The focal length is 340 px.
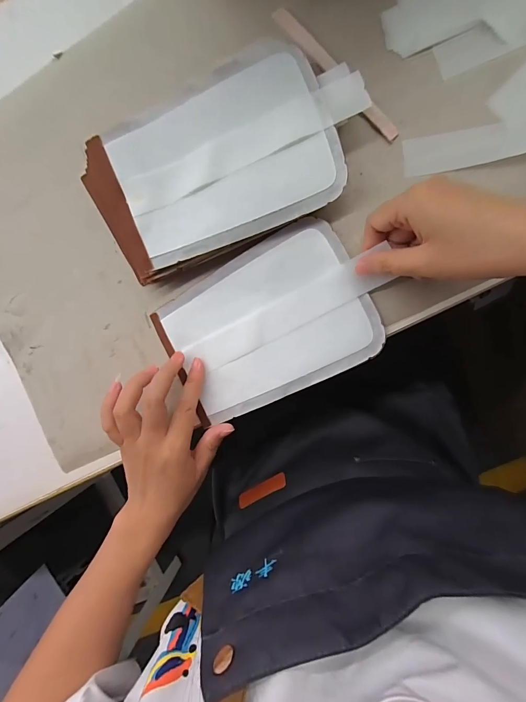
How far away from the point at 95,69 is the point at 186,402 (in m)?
0.321

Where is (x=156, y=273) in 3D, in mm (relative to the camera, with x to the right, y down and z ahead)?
(-95, -69, 298)

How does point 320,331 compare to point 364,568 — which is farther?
point 320,331

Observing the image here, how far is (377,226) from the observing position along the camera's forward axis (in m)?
0.255

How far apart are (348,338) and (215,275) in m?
0.134

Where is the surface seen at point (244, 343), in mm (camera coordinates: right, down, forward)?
(-17, -7, 312)

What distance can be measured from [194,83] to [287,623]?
40.6 centimetres

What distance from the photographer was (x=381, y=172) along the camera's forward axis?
0.945 ft

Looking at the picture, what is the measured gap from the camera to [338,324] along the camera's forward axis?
29.7 cm

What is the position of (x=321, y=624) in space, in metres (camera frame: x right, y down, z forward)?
(0.035, 0.164, 0.201)

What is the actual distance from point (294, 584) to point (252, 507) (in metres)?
0.177

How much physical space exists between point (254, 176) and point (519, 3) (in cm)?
23.9

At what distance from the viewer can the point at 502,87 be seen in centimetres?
26.5

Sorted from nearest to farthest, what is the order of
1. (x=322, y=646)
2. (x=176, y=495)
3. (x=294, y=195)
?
1. (x=322, y=646)
2. (x=294, y=195)
3. (x=176, y=495)

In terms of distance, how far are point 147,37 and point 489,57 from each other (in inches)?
11.35

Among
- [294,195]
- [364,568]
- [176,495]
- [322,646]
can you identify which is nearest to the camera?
[322,646]

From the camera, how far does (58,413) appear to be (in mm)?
343

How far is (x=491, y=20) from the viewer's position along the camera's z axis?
0.852ft

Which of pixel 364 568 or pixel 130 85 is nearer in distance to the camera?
pixel 364 568

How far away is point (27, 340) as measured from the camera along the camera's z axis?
347 mm

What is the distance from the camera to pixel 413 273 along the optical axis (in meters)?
0.239

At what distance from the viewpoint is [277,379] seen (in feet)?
1.013

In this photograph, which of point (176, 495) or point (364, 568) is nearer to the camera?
point (364, 568)
